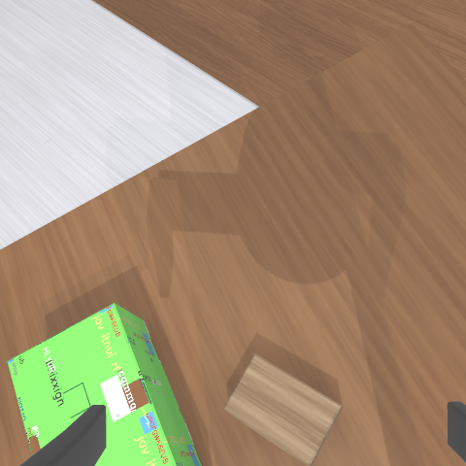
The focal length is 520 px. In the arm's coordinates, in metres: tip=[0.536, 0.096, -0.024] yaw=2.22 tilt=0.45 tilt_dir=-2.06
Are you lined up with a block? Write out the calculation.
Block: pixel (282, 410)
Going straight down, the gripper lands at: (298, 431)
Error right in the image ≈ -0.005 m
Error up in the image ≈ 0.008 m
Image right, in the arm's axes = (cos(yaw), sin(yaw)) = (cos(2.22), sin(2.22)) = (-0.605, 0.797)
Image up, in the arm's axes = (-sin(yaw), cos(yaw)) = (-0.797, -0.605)
Move = error right · image right + error up · image up = -0.005 · (-0.605, 0.797) + 0.008 · (-0.797, -0.605) = (-0.003, -0.009) m
Goal = tip + move = (0.536, 0.096) + (-0.003, -0.009) = (0.533, 0.087) m
Distance to move = √((-0.003)² + (-0.009)²) = 0.009 m
Lined up (within 0.02 m)? 0.009 < 0.02, so yes
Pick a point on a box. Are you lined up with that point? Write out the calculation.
Box: pixel (110, 377)
Going straight down, the gripper lands at: (298, 431)
Error right in the image ≈ -0.072 m
Error up in the image ≈ 0.021 m
Image right, in the arm's axes = (cos(yaw), sin(yaw)) = (cos(2.22), sin(2.22)) = (-0.605, 0.797)
Image up, in the arm's axes = (-sin(yaw), cos(yaw)) = (-0.797, -0.605)
Move = error right · image right + error up · image up = -0.072 · (-0.605, 0.797) + 0.021 · (-0.797, -0.605) = (0.027, -0.070) m
Goal = tip + move = (0.536, 0.096) + (0.027, -0.070) = (0.563, 0.026) m
Distance to move = √(0.027² + (-0.070)²) = 0.075 m
Lined up (within 0.02 m)? 0.075 ≥ 0.02, so no
